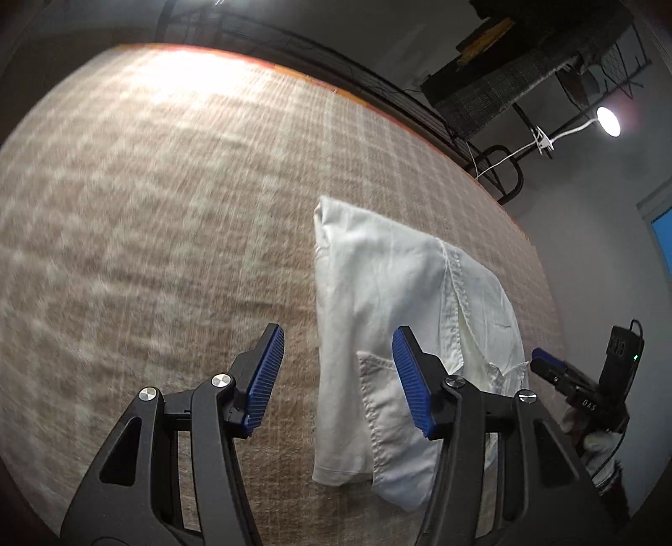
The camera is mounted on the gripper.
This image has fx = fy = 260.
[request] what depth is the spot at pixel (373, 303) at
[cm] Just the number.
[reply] 17.5
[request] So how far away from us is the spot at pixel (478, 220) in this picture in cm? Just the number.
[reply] 39.0
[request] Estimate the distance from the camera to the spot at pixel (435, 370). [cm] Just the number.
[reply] 8.5
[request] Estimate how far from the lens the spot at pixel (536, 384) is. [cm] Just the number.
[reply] 31.2
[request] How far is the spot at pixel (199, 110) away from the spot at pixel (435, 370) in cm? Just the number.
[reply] 28.1
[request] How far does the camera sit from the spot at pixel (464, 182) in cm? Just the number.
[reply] 43.3
